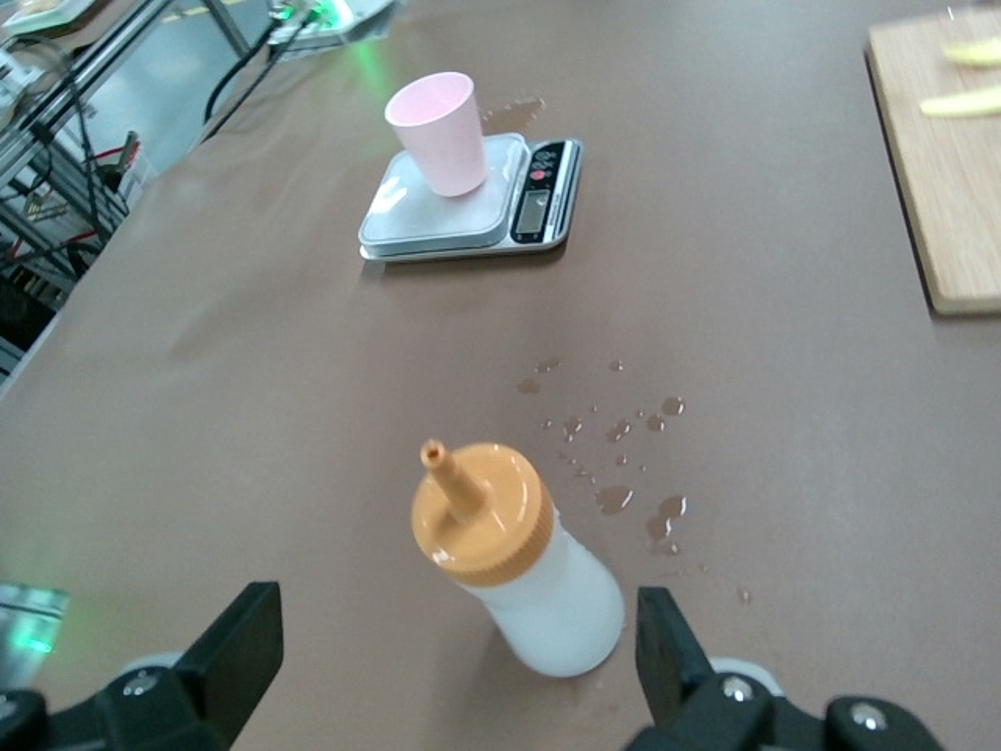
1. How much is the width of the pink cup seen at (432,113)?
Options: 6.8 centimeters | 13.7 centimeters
6.8 centimeters
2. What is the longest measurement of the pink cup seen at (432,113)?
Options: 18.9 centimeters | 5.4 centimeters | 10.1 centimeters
10.1 centimeters
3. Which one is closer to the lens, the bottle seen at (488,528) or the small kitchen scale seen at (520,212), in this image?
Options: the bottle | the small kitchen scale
the bottle
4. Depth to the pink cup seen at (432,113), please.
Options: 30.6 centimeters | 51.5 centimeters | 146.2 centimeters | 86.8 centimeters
51.5 centimeters
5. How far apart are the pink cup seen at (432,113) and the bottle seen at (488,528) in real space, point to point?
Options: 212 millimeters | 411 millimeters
411 millimeters
